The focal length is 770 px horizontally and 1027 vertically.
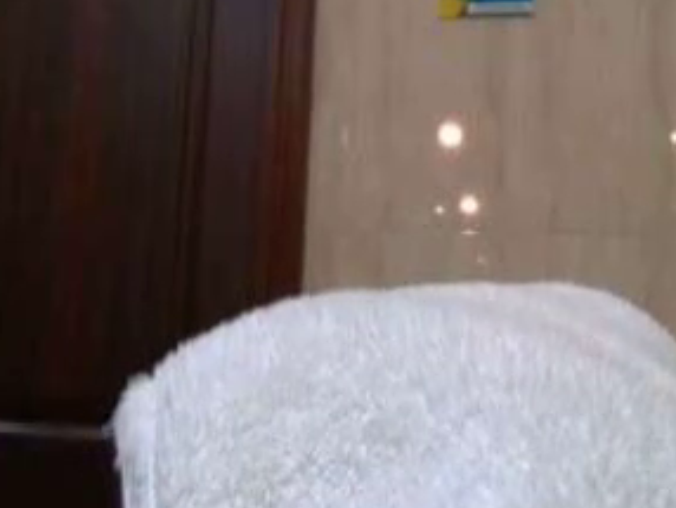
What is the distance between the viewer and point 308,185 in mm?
946

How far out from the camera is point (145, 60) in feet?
3.701

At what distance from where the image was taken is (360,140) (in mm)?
940

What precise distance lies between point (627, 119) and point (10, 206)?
0.854m

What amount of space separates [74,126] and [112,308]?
0.214 metres

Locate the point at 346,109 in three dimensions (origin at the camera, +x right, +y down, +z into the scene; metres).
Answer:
(0.013, -0.135, 0.951)

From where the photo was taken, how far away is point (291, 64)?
96.3cm

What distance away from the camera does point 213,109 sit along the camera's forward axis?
1090mm

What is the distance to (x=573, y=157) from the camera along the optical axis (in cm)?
87.7

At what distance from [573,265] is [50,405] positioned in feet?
2.336

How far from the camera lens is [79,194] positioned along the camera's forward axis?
112.0 cm

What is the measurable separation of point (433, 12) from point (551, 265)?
277 mm

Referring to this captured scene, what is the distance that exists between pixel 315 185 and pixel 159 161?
10.77 inches

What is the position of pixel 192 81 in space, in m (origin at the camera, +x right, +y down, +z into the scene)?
(-0.203, -0.185, 1.106)

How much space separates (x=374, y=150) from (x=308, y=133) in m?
0.084

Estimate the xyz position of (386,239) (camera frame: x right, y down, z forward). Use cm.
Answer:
(6.0, -1.3, 91.5)

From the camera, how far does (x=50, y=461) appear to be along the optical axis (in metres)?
1.070

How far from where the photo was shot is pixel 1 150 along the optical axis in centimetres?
115.7
